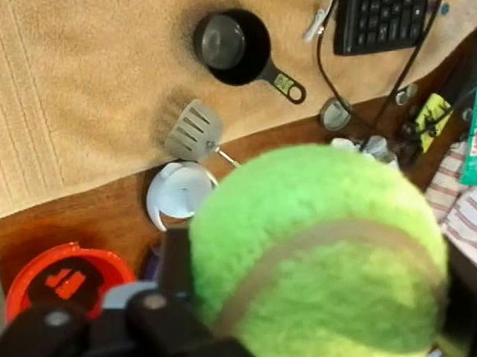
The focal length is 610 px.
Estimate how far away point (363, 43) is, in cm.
75.9
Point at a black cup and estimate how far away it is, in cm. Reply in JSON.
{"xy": [234, 47], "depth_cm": 70.3}
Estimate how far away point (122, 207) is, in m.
0.73
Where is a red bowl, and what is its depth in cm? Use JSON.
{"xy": [72, 250], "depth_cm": 67.1}
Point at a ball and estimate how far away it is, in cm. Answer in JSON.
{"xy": [316, 263], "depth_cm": 13.0}
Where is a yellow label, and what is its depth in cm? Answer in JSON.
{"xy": [285, 82], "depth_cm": 71.5}
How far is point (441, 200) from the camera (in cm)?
96.2
